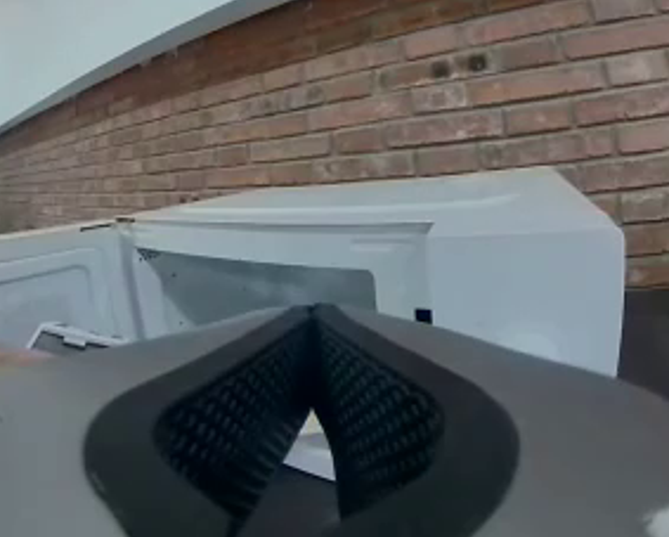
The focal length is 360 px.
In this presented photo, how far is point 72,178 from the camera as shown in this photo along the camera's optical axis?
1.382 meters

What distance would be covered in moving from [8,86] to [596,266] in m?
2.497

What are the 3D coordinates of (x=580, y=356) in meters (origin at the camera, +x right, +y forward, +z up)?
(0.121, 0.169, -0.051)

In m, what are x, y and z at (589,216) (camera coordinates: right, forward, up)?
(0.131, 0.165, 0.018)

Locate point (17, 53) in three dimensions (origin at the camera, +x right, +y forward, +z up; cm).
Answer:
(-171.2, 126.1, 97.1)

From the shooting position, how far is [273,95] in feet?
2.523

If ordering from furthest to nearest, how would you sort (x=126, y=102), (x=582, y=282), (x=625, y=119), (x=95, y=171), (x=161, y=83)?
(x=95, y=171), (x=126, y=102), (x=161, y=83), (x=625, y=119), (x=582, y=282)

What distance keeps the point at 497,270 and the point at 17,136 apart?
2.673 meters

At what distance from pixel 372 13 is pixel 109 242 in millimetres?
638

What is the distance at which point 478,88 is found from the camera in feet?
1.871

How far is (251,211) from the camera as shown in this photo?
32.3cm

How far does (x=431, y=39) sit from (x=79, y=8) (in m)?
1.279

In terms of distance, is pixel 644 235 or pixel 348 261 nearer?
pixel 348 261

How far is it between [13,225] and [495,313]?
298.3cm

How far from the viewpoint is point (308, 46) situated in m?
0.683

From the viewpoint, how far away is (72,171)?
4.496 feet

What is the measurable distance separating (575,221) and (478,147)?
1.681 ft

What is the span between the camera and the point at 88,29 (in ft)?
2.890

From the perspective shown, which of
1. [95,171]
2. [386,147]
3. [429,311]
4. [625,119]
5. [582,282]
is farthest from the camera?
[95,171]

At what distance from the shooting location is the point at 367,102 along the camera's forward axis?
0.673 meters

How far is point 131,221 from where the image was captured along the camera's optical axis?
360 millimetres

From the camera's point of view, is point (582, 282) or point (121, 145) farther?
point (121, 145)

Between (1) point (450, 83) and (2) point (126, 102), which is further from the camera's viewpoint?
(2) point (126, 102)
